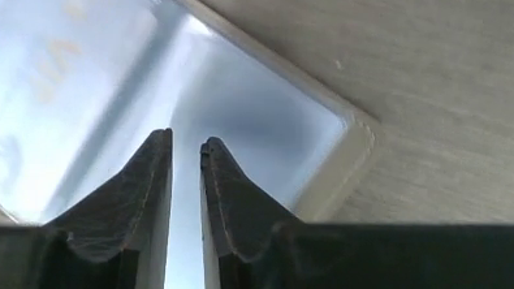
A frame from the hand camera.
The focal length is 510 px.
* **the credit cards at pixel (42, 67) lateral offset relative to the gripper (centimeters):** 5 to the left
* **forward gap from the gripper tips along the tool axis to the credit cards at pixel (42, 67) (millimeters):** 33
